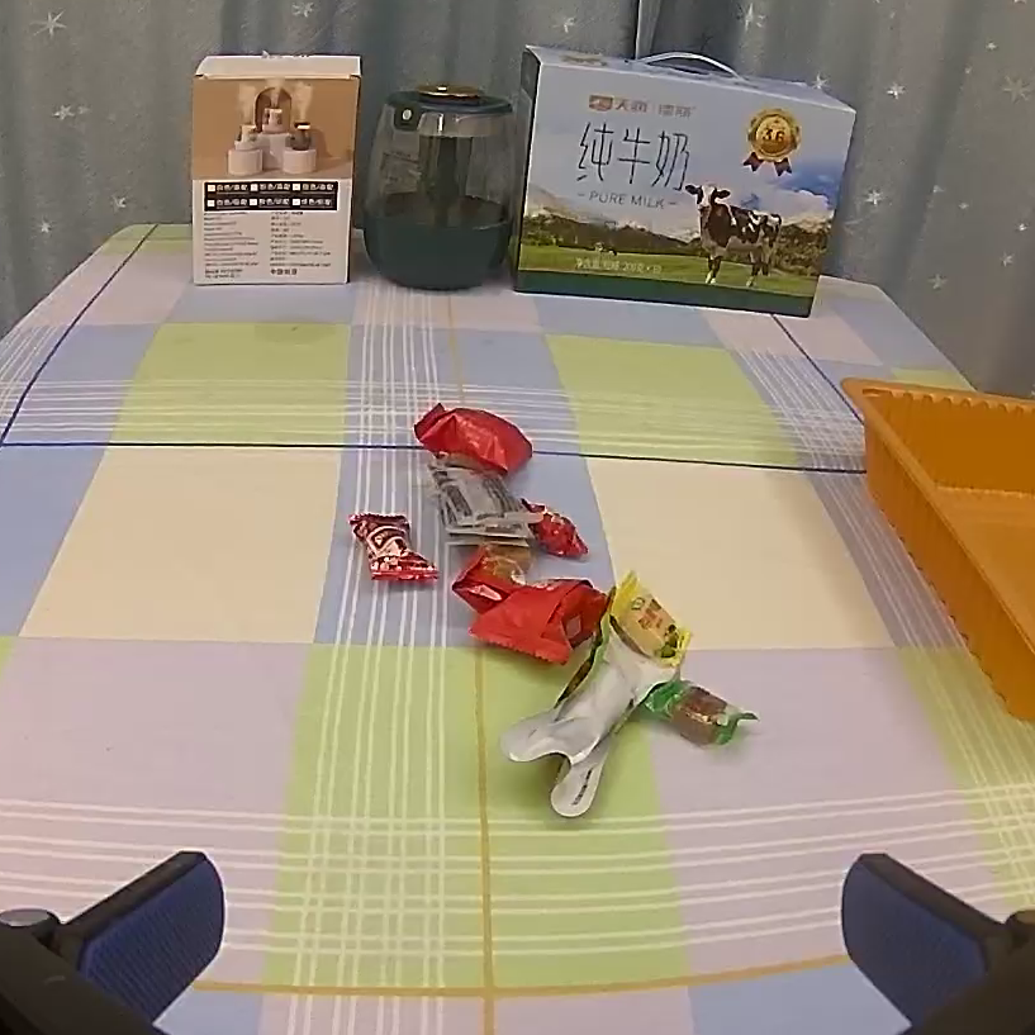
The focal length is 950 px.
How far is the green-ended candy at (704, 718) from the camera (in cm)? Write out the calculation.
Real span ≈ 4.2 cm
Opposite edges: (650, 692), (736, 734)
Span in pixels = √((736 - 650)² + (734 - 692)²) = 96 px
Depth = focal length · real span / span in pixels = 950 · 4.2 / 96 = 41.6 cm
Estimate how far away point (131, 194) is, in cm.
87.1
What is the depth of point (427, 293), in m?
0.744
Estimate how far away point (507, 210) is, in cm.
74.1
